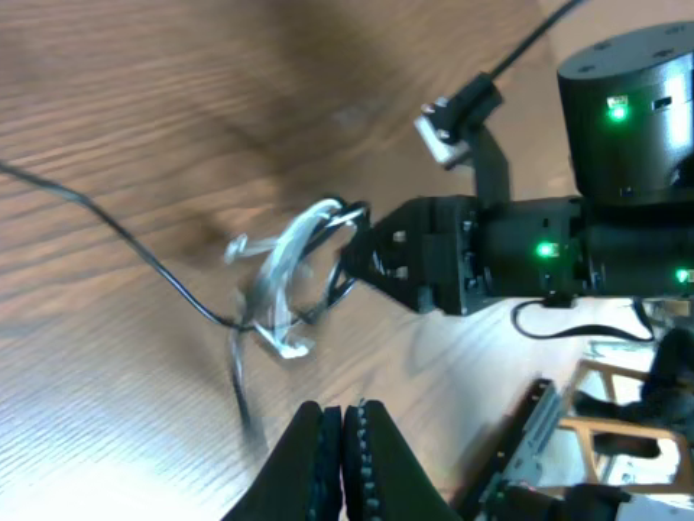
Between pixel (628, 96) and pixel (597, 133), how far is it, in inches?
0.7

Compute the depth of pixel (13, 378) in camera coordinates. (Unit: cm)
25.8

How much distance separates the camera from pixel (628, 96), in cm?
18.0

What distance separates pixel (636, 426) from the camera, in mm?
1730

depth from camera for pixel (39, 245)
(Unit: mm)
271

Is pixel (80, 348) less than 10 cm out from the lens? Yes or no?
No.

